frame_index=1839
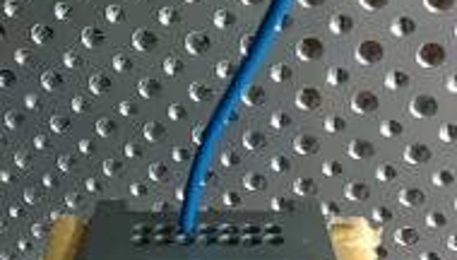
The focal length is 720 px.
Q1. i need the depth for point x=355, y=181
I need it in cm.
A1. The range from the camera to point x=355, y=181 is 28.0 cm.

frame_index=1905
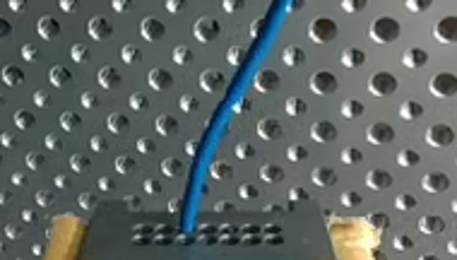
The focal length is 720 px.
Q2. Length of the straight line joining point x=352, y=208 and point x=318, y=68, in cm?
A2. The actual distance between point x=352, y=208 and point x=318, y=68 is close to 6.2 cm.

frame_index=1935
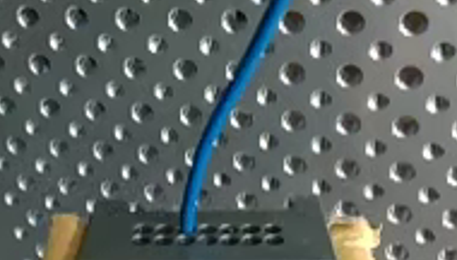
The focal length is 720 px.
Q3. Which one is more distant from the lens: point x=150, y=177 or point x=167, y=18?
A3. Out of point x=150, y=177 and point x=167, y=18, the one further from the camera is point x=150, y=177.

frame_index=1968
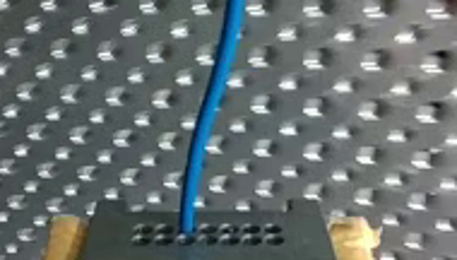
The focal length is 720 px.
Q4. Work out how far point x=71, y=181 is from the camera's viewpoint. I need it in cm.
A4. By my estimate, point x=71, y=181 is 31.9 cm from the camera.

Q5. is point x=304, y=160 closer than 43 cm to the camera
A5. Yep.

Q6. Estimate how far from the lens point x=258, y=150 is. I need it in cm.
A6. The scene depth at point x=258, y=150 is 28.8 cm.

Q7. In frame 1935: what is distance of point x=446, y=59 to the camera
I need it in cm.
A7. Along the camera's viewing axis, point x=446, y=59 is 24.7 cm out.

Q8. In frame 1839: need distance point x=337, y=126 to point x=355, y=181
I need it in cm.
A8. Straight-line distance, point x=337, y=126 to point x=355, y=181: 2.4 cm.

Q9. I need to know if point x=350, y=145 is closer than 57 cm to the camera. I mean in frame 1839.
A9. Yep.

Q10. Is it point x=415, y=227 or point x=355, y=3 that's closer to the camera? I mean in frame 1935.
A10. Looking at point x=415, y=227 and point x=355, y=3, the camera sits closer to point x=355, y=3.

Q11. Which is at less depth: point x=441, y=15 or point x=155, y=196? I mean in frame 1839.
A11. Of point x=155, y=196 and point x=441, y=15, the one nearer the lens is point x=441, y=15.

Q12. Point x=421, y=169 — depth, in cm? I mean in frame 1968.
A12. From the lens, point x=421, y=169 is about 27.3 cm away.

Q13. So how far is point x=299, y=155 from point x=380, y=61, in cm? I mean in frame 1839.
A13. The distance of point x=299, y=155 from point x=380, y=61 is about 5.0 cm.

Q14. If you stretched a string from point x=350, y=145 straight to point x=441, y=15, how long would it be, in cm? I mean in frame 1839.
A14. The vector from point x=350, y=145 to point x=441, y=15 has a length of 6.0 cm.

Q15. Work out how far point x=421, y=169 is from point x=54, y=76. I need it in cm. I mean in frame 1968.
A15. In the real scene, point x=421, y=169 and point x=54, y=76 are separated by 14.8 cm, point to point.

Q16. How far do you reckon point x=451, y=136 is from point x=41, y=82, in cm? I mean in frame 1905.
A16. The actual distance between point x=451, y=136 and point x=41, y=82 is close to 15.3 cm.

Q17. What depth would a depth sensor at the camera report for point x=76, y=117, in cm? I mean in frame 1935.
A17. Looking through the camera, point x=76, y=117 is about 29.2 cm away.

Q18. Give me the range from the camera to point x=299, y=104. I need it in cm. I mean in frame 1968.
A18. The scene depth at point x=299, y=104 is 27.1 cm.

